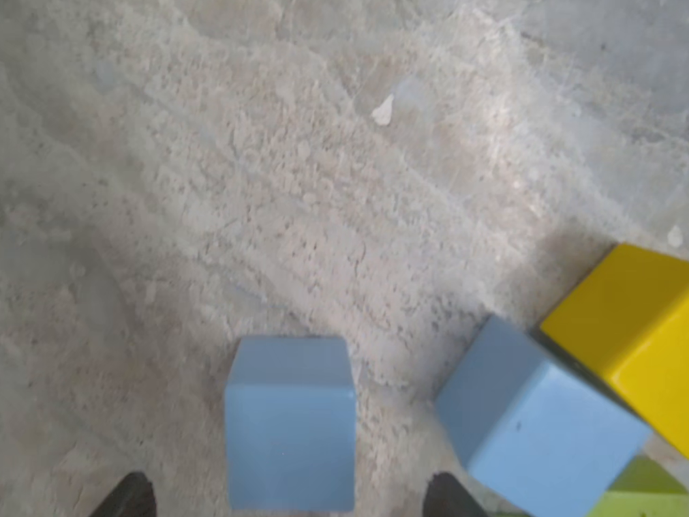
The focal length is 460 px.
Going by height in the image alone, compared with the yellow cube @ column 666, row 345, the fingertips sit lower.
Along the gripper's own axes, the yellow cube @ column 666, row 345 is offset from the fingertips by 8cm to the right, 3cm up and 1cm forward.
